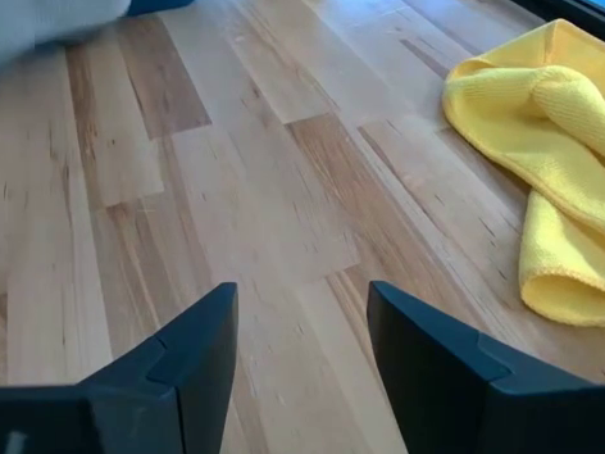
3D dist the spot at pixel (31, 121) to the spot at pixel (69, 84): 46 mm
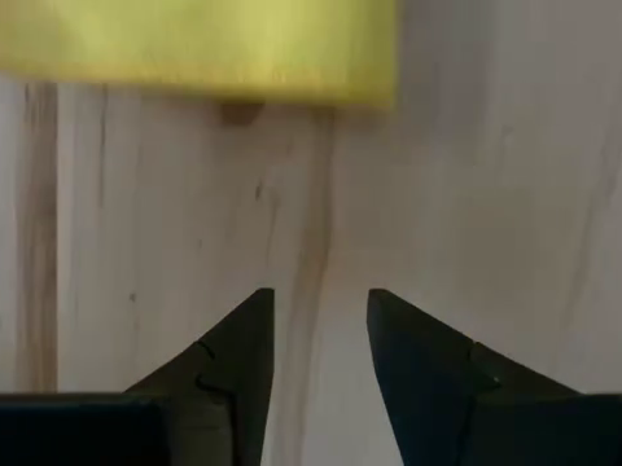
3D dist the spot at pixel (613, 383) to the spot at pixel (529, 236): 58 mm
